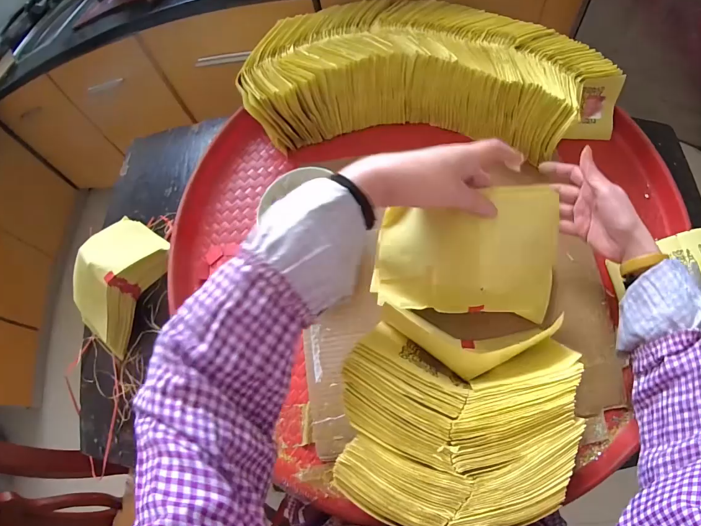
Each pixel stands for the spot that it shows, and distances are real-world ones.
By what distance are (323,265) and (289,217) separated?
0.149 feet

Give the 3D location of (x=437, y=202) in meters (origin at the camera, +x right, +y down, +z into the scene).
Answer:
(0.071, -0.051, 0.311)

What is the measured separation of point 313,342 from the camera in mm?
466

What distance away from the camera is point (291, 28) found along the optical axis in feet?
1.60

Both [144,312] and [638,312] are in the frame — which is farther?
[144,312]

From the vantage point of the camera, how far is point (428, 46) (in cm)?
44.8

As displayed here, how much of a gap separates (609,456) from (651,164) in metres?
0.45

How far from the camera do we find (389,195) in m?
0.29

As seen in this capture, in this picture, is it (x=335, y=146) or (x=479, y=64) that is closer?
(x=479, y=64)

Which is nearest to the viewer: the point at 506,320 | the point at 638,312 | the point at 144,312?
the point at 638,312

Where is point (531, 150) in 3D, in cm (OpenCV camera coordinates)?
(24.8, -16.6, 48.1)

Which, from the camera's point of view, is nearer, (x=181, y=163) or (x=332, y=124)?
(x=332, y=124)

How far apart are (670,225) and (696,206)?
116 mm

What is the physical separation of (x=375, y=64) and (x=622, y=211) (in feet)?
1.17

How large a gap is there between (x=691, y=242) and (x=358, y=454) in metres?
0.50

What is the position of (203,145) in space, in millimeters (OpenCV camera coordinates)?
(-274, -212, 637)

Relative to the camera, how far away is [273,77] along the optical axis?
467 mm

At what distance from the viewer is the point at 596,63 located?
0.42 metres

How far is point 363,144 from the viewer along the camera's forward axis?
0.56 meters

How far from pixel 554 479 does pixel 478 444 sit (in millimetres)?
76

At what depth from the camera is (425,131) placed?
555 mm

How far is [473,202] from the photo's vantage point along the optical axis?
33.1 cm

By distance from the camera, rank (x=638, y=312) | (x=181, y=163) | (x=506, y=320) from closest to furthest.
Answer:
1. (x=638, y=312)
2. (x=506, y=320)
3. (x=181, y=163)
